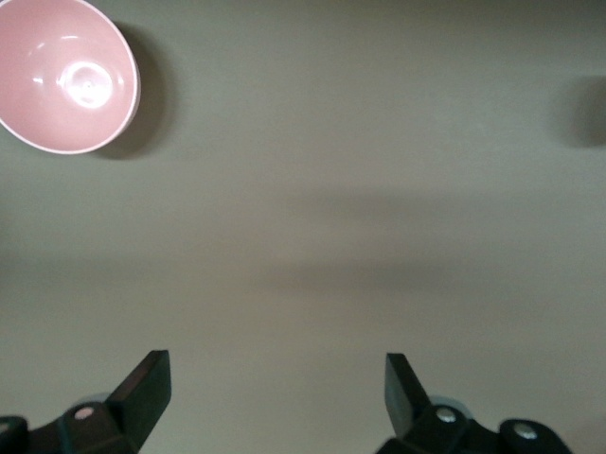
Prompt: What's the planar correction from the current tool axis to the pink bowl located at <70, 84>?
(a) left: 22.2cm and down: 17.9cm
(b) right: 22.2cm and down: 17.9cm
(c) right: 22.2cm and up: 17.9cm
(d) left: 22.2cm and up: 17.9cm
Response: (d) left: 22.2cm and up: 17.9cm

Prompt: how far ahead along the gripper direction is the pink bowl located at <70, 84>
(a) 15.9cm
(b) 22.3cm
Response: (b) 22.3cm

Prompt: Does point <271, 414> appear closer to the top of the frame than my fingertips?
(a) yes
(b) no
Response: (b) no

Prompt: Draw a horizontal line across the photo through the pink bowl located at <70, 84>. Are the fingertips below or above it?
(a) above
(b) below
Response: (b) below

